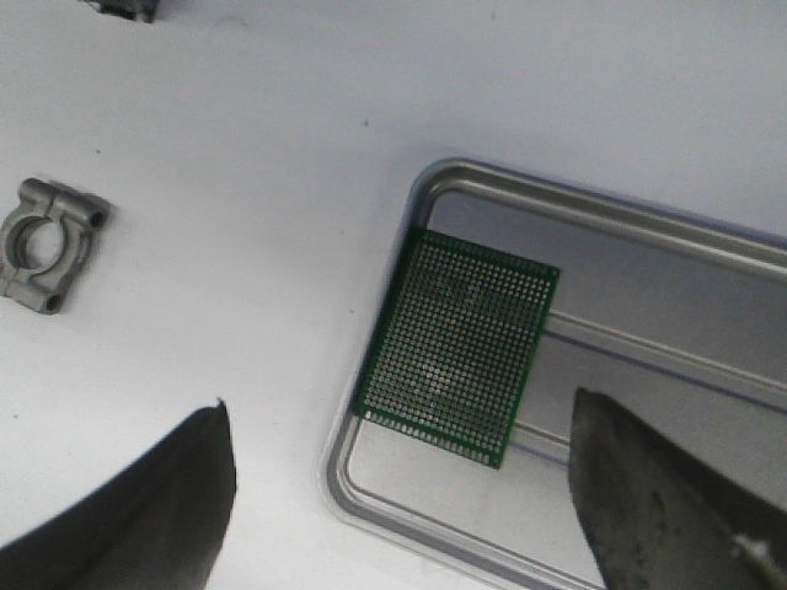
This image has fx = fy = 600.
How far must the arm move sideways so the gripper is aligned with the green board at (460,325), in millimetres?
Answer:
right 24 mm
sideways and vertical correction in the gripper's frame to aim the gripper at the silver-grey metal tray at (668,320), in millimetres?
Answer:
right 102 mm; down 24 mm
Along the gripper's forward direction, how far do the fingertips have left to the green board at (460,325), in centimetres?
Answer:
12.3 cm
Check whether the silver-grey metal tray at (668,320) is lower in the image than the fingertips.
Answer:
no
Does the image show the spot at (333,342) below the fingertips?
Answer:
no
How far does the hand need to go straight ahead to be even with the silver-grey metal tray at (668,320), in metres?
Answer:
0.115 m
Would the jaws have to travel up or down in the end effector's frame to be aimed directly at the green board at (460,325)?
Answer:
down
